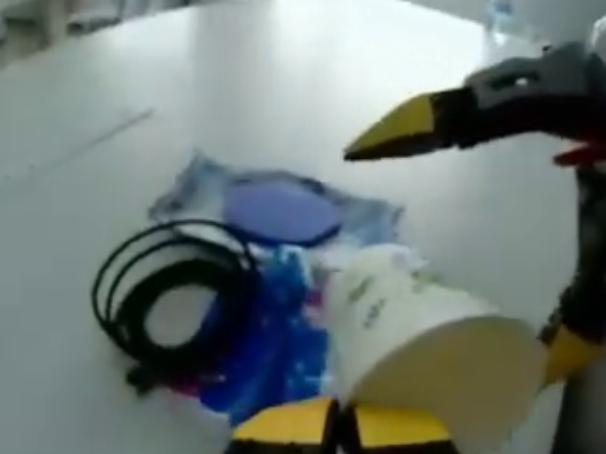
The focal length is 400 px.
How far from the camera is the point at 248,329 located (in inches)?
9.57

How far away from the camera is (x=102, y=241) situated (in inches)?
12.74

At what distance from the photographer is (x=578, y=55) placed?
13.1 cm

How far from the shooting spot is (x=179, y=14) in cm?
108.4

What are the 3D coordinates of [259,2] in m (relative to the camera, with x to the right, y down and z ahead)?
(-0.169, -0.803, 1.268)

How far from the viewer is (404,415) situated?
96mm

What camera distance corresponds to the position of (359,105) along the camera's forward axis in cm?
58.2

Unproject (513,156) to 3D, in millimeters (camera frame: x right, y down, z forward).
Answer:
(301, -104, 513)

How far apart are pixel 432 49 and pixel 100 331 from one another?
1.010m

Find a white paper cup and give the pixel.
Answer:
(424, 340)

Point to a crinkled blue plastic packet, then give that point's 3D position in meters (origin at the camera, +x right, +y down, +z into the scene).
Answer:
[267,348], at (-0.022, 0.072, 0.230)

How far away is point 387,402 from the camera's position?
0.328 feet

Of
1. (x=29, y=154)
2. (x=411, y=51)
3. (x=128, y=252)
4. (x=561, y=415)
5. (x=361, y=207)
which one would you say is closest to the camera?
(x=561, y=415)

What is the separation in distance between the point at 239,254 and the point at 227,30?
0.799 metres

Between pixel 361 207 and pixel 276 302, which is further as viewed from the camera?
pixel 361 207

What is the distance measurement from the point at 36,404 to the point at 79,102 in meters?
0.495

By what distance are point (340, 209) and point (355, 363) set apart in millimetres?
270

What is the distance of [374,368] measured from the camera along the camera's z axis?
0.319 ft

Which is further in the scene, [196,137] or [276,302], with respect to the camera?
[196,137]

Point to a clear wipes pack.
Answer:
[267,201]
